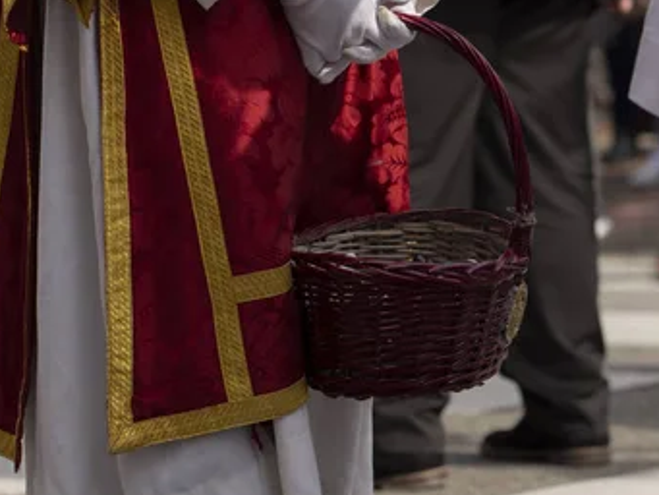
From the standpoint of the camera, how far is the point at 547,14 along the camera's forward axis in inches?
404

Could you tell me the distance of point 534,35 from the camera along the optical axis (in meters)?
10.2

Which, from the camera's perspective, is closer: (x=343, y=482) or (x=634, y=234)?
(x=343, y=482)

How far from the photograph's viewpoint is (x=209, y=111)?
5440 mm

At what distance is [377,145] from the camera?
19.7 ft

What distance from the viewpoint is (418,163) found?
31.6 feet

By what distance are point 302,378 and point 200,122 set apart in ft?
1.31

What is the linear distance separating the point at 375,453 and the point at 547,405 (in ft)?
2.09

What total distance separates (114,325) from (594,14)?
5227mm

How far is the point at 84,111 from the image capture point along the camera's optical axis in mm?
5471

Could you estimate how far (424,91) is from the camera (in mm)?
9650

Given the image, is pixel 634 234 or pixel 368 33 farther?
pixel 634 234

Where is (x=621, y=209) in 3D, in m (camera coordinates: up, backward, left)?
(0.21, -25.29, -1.64)

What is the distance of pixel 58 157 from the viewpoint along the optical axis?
5.55 meters

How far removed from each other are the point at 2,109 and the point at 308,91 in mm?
388

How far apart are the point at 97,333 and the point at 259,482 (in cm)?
27

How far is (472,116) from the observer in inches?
387

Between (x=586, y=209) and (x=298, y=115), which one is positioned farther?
(x=586, y=209)

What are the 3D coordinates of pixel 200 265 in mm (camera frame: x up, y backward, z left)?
(-22, -5489, 157)

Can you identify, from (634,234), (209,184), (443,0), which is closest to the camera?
(209,184)

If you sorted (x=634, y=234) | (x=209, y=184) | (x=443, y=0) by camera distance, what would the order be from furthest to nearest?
(x=634, y=234), (x=443, y=0), (x=209, y=184)

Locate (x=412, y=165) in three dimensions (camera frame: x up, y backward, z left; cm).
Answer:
(17, -962, -18)

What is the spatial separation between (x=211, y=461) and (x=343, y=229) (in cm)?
39
